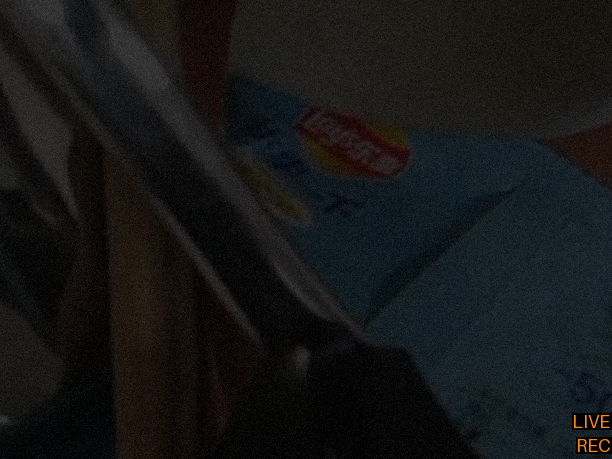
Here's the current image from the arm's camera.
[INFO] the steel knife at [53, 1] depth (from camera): 11 cm.
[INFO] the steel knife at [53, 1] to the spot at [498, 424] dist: 8 cm.
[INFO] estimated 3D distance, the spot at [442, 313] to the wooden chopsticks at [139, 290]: 5 cm.
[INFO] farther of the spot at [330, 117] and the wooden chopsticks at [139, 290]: The spot at [330, 117].
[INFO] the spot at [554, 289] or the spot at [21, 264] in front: The spot at [21, 264].
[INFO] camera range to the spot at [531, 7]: 15 cm.
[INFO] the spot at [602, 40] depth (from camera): 14 cm.
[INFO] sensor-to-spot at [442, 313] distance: 16 cm.
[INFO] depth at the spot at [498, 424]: 14 cm.
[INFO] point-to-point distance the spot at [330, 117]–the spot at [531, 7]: 5 cm.
